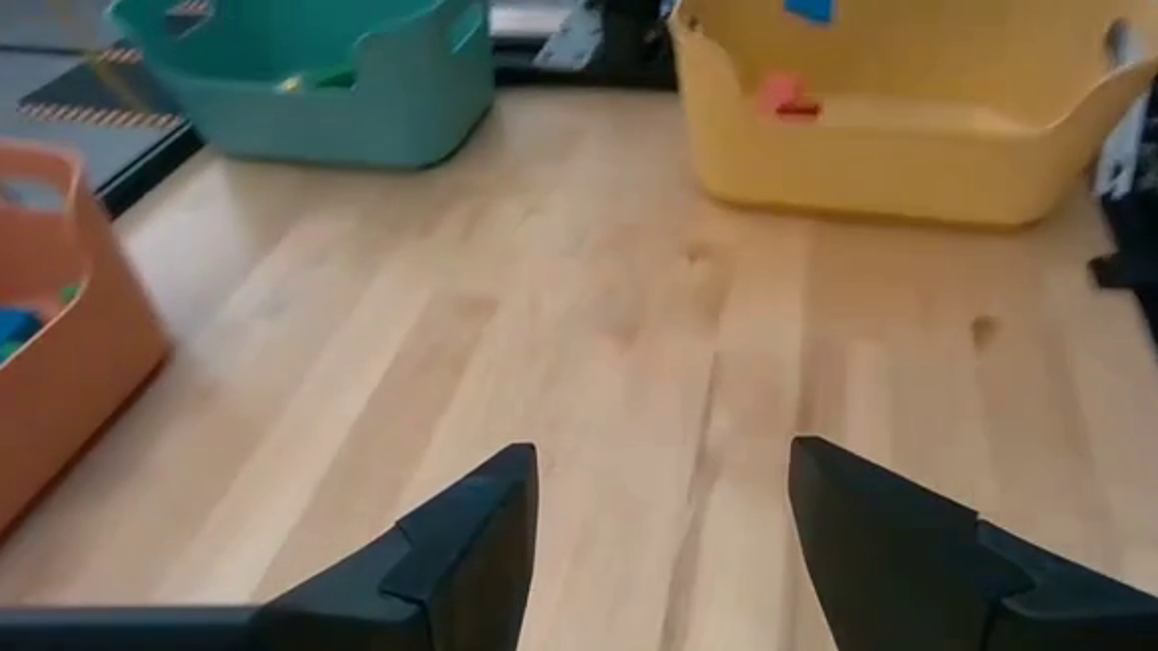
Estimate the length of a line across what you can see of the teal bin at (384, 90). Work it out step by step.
Physical size ≈ 25.5 cm
Edges: (164, 83), (492, 83)
Size in pixels = 492 − 164 = 328 px
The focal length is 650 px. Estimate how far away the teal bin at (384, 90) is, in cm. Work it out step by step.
Distance from the camera = focal length × physical size / size in pixels = 650 × 25.5 / 328 = 50.5 cm
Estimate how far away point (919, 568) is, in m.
0.068
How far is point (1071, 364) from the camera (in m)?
0.345
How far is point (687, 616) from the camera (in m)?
0.274
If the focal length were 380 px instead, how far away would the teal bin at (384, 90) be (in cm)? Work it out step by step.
Distance from the camera = focal length × physical size / size in pixels = 380 × 25.5 / 328 = 29.5 cm
